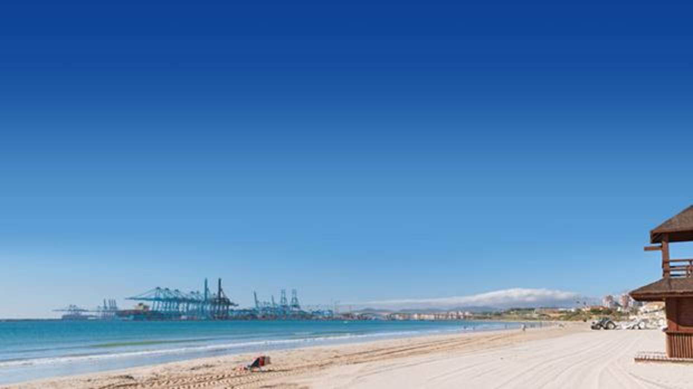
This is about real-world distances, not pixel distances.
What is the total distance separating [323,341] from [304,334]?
22281 mm

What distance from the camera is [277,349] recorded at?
4125 centimetres

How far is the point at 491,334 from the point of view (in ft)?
200

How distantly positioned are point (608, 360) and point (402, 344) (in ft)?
73.1

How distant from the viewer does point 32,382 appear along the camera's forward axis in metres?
21.0

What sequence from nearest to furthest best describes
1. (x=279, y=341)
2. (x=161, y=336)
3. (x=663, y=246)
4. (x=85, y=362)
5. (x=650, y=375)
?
(x=650, y=375), (x=663, y=246), (x=85, y=362), (x=279, y=341), (x=161, y=336)

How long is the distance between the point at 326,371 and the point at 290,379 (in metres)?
2.35

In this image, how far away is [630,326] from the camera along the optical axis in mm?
57562

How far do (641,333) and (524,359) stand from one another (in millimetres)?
29198

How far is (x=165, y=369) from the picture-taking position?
80.1 ft

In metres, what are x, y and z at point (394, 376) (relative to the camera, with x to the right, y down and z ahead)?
(1.37, 5.18, 17.62)

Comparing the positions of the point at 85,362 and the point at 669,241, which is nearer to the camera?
the point at 669,241

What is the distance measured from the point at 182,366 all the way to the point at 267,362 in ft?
18.7

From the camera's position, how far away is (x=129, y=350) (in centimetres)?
4122

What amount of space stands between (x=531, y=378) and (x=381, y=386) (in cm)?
397

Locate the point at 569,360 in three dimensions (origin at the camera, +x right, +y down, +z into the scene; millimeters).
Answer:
(7814, 5814, 21797)

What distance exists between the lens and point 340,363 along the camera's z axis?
24.5 meters

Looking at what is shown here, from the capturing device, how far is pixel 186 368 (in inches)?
970

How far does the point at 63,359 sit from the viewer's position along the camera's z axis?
112ft

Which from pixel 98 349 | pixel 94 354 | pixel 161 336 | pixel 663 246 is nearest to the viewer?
pixel 663 246

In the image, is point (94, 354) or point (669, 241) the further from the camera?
point (94, 354)

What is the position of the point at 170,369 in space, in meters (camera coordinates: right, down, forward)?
(-7.00, 6.94, 24.67)

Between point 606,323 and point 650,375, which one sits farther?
point 606,323
